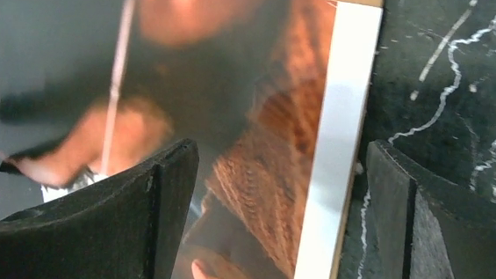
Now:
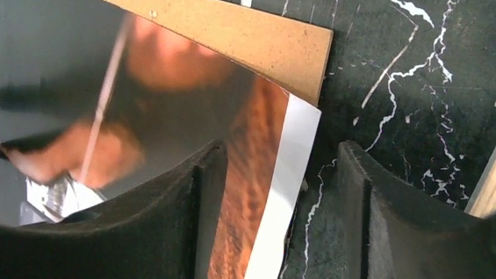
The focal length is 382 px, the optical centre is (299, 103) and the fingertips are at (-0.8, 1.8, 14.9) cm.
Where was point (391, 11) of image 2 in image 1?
out of view
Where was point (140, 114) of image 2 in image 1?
[161, 80]
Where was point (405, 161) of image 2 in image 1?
[471, 132]
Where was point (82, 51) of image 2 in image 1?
[87, 31]
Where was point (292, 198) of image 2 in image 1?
[342, 183]
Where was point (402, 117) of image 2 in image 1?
[467, 86]
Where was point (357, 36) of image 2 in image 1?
[412, 5]
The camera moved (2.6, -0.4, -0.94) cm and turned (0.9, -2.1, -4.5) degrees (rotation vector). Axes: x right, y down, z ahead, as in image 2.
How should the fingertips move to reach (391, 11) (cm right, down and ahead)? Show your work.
Match in image 1: out of view, so can't triangulate
Estimated depth ≈ 13.6 cm
Right of the camera = (x − centre x) × depth / focal length = (391 − 299) × 13.6 / 382 = 3.3 cm
Down from the camera = (y − centre y) × depth / focal length = (11 − 103) × 13.6 / 382 = -3.3 cm
Offset = (right, down, depth) − fingertips = (3.3, -3.3, 13.6) − (-0.8, 1.8, 14.9) = (4.1, -5.1, -1.3) cm
Would the fingertips close on that exact spot? no
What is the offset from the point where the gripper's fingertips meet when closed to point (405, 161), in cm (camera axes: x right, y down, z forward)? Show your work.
Match in image 1: (471, 132)
Lens distortion: small
With the camera's turn undone = (471, 132) rotated by (-0.9, 2.1, 4.5) degrees = (485, 153)
Shift in x = 485 − 405 = 80 px
Pixels from centre = 485 − 299 = 186 px
Depth = (focal length × move right − pixels from centre × move ahead) / shift = (382 × 2.6 − 186 × (-0.94)) / 80 = (993.2 − (-174.84)) / 80 = 1168.04 / 80 = 14.6 cm
Right of the camera = (x − centre x) × depth / focal length = (405 − 299) × 14.6 / 382 = 4.1 cm
Down from the camera = (y − centre y) × depth / focal length = (161 − 103) × 14.6 / 382 = 2.2 cm
Offset = (right, down, depth) − fingertips = (4.1, 2.2, 14.6) − (-0.8, 1.8, 14.9) = (4.9, 0.4, -0.3) cm
Would the fingertips close on that exact spot? maybe
